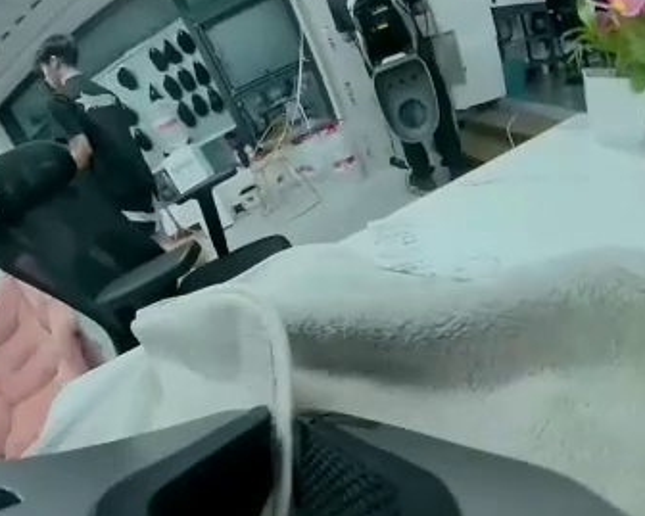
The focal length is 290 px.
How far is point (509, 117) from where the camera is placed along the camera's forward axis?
1923 millimetres

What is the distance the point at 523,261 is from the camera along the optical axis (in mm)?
162

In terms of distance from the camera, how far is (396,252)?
0.211 meters

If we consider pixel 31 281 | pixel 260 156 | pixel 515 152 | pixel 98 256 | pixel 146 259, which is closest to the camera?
pixel 515 152

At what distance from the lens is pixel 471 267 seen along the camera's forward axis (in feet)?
0.573

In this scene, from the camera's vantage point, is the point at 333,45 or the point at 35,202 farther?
the point at 333,45

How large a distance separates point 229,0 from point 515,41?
2706 millimetres

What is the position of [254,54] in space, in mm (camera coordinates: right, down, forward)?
(-604, -1966, 2423)

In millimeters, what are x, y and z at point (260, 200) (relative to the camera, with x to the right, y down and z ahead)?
(-571, -538, 2619)

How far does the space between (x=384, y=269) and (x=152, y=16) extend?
3.448 meters

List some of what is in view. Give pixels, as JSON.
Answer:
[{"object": "towel", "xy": [571, 338]}]

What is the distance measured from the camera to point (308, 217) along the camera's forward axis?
2.191 m

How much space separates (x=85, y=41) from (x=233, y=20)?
5.282ft

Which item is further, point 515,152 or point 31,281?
point 31,281

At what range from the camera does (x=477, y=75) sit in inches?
81.51

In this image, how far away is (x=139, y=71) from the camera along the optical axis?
2.313 metres

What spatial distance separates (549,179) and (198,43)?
3181 millimetres

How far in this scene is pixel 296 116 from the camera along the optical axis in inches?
104.53
